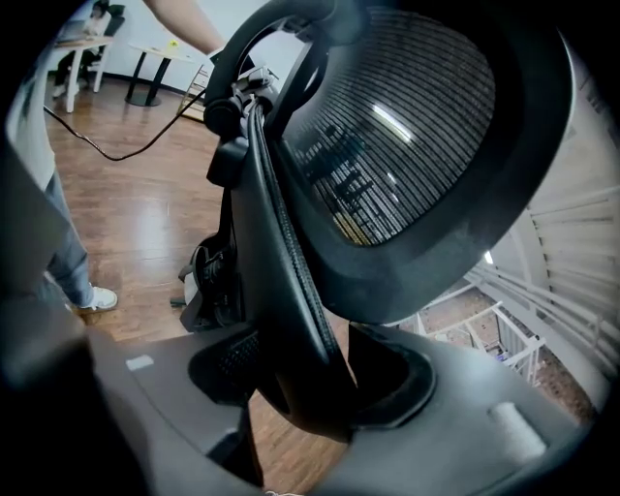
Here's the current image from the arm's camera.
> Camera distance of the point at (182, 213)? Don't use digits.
Ninety-four centimetres.
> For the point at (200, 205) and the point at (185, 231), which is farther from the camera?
The point at (200, 205).
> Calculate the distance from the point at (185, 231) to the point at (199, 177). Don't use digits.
Sixty-six centimetres.
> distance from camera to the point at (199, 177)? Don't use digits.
One hundred seventeen centimetres.
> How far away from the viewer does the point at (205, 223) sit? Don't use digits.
One hundred eight centimetres.
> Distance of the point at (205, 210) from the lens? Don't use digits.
One hundred twelve centimetres.
